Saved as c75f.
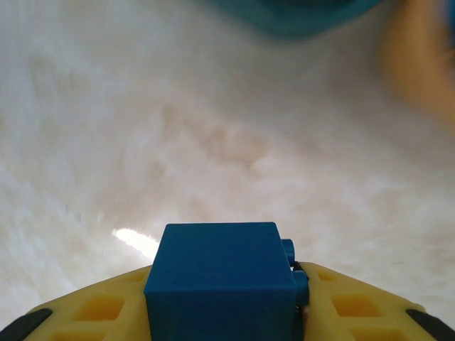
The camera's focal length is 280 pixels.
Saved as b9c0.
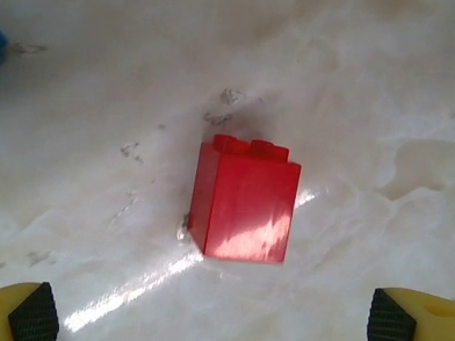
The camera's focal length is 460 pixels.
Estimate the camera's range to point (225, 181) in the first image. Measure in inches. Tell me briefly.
7.6in from the camera.
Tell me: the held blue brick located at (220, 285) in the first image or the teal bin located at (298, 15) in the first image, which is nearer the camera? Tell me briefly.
The held blue brick.
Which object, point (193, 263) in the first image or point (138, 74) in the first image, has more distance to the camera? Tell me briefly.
Point (138, 74) in the first image, by depth.
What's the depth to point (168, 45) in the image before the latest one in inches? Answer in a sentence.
The camera is 7.2in from point (168, 45) in the image before the latest one.
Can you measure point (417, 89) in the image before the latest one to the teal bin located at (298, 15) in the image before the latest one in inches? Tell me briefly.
Best guess: 3.4in.
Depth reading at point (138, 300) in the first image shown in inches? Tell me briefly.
Somewhere near 2.7in.
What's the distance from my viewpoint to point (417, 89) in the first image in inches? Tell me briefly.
6.7in.
